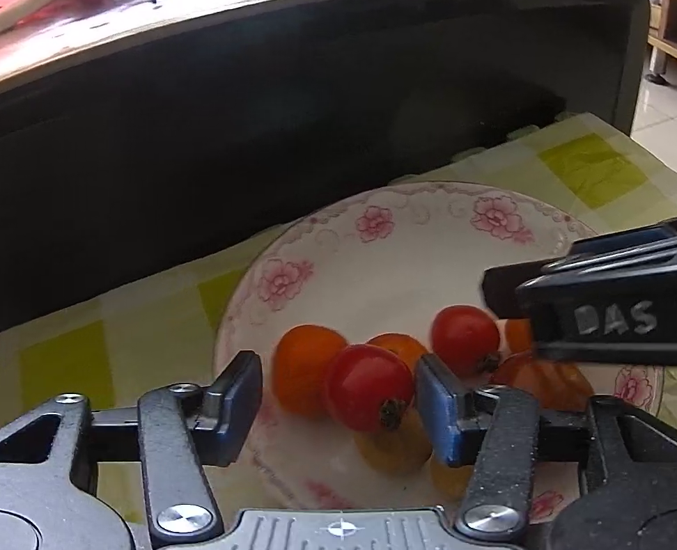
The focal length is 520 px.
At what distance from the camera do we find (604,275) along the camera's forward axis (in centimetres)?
9.6

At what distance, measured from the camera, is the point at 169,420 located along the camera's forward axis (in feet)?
0.302

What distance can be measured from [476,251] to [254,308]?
0.112 meters

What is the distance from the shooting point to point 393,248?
0.852 feet

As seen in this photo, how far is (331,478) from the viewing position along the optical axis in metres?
0.183

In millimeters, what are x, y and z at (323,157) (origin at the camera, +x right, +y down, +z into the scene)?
(-8, -64, 281)

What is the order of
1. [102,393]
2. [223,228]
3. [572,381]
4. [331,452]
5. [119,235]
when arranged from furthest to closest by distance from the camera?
[223,228]
[119,235]
[102,393]
[331,452]
[572,381]

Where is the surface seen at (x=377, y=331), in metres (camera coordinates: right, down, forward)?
(0.017, 0.026, 0.233)

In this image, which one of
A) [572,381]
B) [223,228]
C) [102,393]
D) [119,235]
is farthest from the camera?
[223,228]

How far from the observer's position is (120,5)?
254 millimetres

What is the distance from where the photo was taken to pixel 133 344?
251 millimetres

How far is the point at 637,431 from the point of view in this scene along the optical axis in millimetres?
82

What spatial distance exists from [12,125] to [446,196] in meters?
0.211

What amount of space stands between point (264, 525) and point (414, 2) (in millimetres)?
245

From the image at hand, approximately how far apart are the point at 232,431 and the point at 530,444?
0.202ft

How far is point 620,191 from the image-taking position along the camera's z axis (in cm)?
28.4

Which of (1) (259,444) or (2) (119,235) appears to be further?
(2) (119,235)

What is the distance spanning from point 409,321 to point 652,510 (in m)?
0.179

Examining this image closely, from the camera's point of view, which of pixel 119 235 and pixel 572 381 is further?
pixel 119 235

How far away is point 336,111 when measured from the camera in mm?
264

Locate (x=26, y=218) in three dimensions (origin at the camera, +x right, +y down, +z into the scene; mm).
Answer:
(-154, -26, 223)

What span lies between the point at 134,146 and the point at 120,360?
0.348ft
